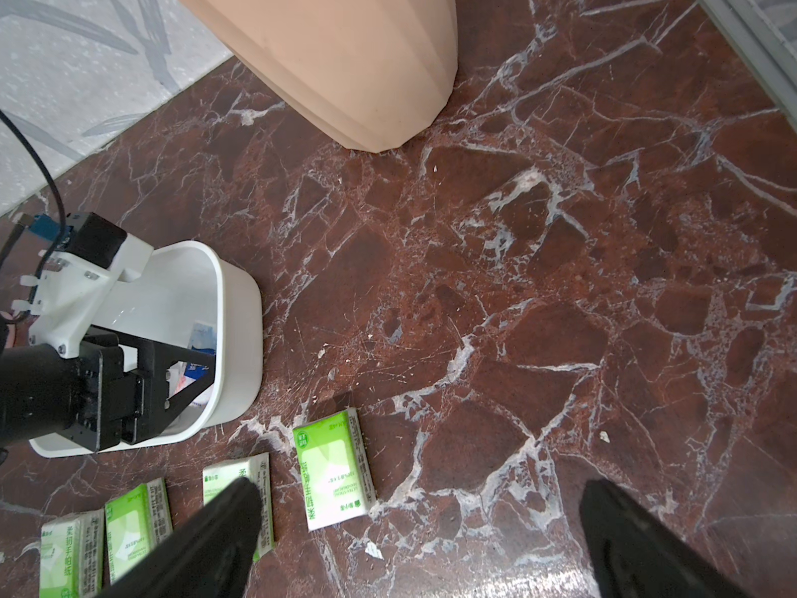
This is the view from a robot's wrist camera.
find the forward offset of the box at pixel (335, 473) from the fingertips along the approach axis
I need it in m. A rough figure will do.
around 0.12 meters
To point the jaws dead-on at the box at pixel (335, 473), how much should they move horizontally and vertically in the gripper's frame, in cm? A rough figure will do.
7 centimeters left / 15 centimeters down
